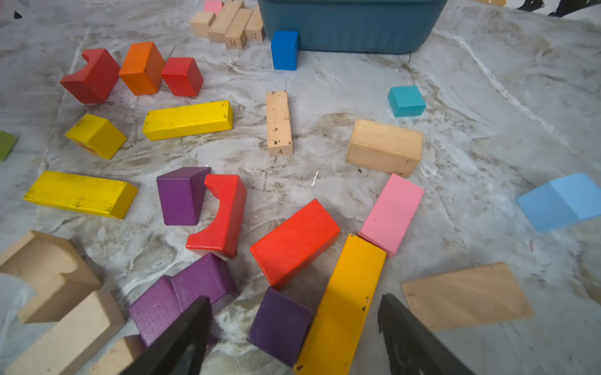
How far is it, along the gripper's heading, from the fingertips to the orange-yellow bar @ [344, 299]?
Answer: Still 3.3 cm.
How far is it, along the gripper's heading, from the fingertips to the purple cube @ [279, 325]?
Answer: Still 1.4 cm.
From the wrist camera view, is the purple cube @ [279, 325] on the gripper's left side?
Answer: Yes
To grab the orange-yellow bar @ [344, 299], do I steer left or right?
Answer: From what I can see, right.
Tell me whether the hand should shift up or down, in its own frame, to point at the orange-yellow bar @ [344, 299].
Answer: It's down.
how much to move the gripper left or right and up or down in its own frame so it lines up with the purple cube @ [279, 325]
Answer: Move 1.0 cm to the left and 3.6 cm down.
